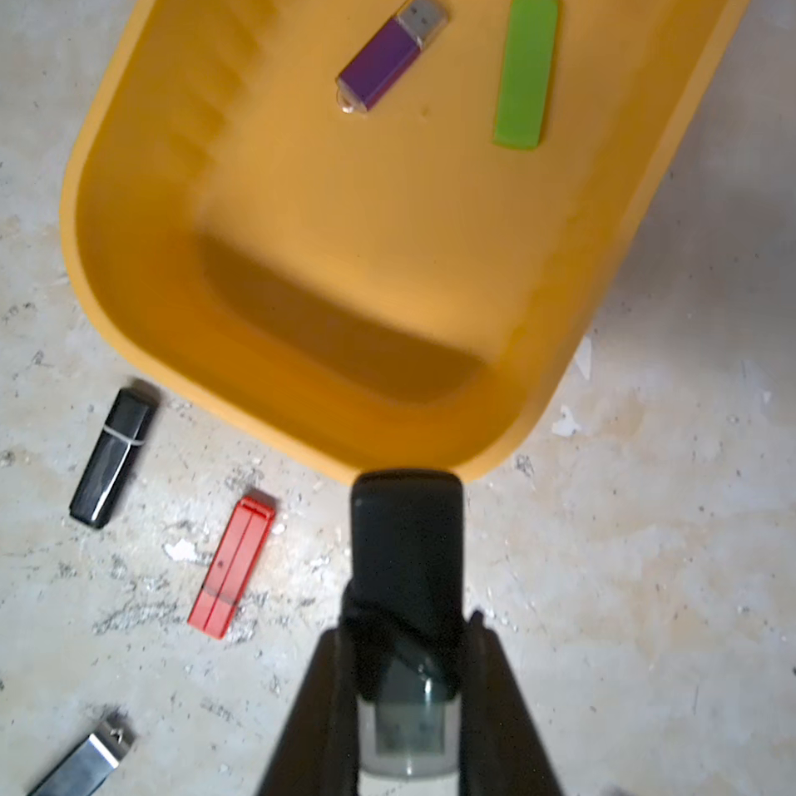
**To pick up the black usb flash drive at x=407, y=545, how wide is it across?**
18 mm

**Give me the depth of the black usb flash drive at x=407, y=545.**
81 mm

